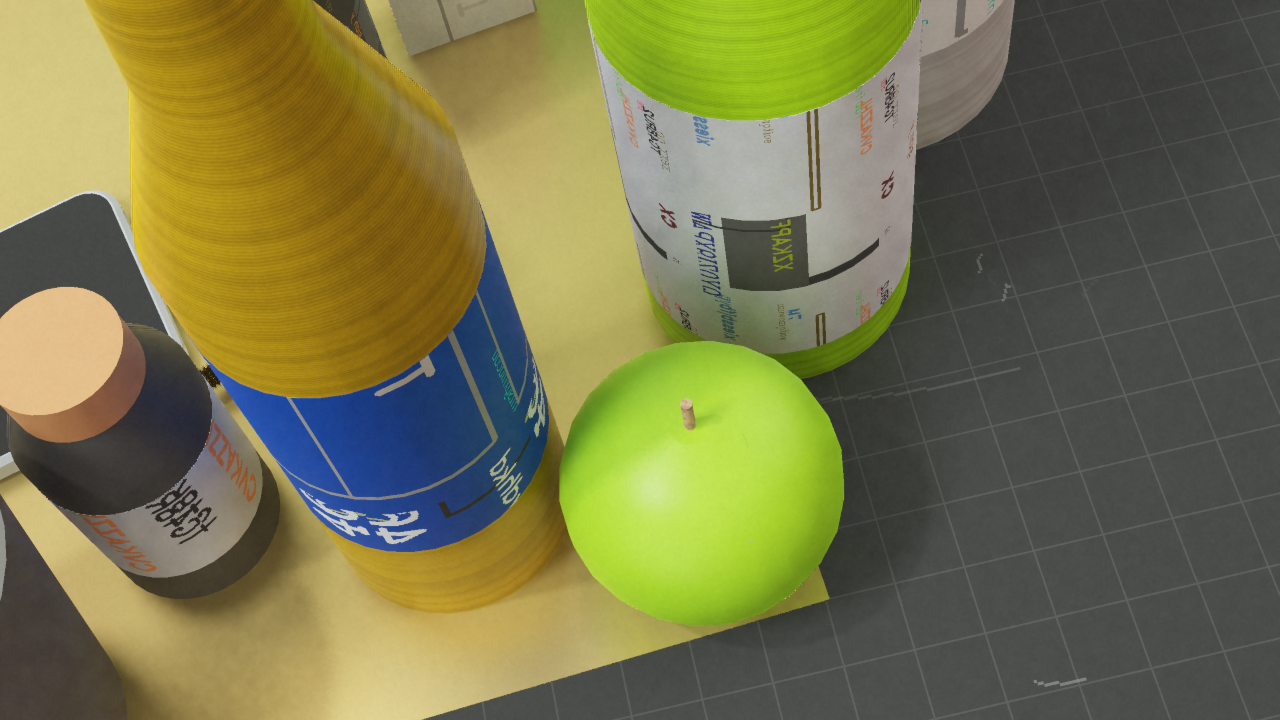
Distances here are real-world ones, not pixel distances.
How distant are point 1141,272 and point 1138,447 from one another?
1.92 inches

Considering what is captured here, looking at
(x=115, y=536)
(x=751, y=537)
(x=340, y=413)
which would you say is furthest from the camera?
(x=115, y=536)

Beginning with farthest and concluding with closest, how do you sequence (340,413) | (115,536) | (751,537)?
(115,536), (751,537), (340,413)

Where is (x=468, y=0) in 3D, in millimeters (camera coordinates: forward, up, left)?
(487, 100, 48)

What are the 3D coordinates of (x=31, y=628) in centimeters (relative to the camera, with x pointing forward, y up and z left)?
(34.5, -5.3, 12.0)

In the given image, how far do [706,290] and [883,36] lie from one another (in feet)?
0.294

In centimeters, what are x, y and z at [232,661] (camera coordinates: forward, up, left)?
(41.8, -7.2, 9.7)

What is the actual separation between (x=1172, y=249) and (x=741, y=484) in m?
0.148

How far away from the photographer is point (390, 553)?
1.262 feet

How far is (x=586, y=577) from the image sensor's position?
418 mm

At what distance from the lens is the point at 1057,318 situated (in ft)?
1.434

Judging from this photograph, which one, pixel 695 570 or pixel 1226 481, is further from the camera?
pixel 1226 481

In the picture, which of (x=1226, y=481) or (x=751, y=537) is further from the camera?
(x=1226, y=481)

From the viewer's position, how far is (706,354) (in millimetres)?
382

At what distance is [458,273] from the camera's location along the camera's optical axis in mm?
313

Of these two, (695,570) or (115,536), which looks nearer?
(695,570)

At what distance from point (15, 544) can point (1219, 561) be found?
0.263m

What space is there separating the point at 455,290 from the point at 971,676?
0.526 feet

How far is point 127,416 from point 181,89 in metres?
0.125

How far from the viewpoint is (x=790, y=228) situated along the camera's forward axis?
0.375 meters

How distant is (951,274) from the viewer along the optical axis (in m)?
0.446

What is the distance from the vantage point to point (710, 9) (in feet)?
1.048

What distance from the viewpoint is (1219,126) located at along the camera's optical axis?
45.8 cm
